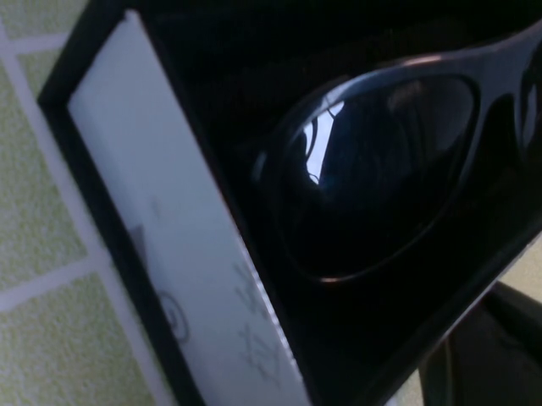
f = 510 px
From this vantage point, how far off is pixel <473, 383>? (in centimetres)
Around 7.2 centimetres.
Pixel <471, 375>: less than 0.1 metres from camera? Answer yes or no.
Yes.
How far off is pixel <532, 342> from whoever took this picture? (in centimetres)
Around 8.5 centimetres.
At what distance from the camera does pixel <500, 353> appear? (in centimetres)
Around 8.1 centimetres.
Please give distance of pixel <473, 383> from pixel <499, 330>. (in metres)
Around 0.020 metres.
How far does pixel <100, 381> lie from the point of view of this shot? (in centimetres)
Around 8.1 centimetres.
